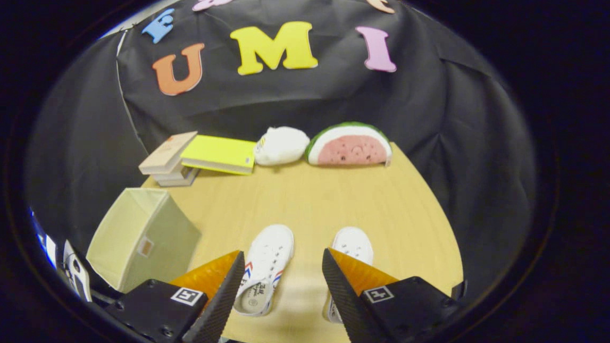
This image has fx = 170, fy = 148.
Of the two, the pale fabric storage box at (144, 240) and the book at (216, 153), the farther is the book.
The white plush toy at (282, 144) measures 16.4 cm across.
The direct distance between the white plush toy at (282, 144) and the book at (216, 153) works out to 21.3 cm.
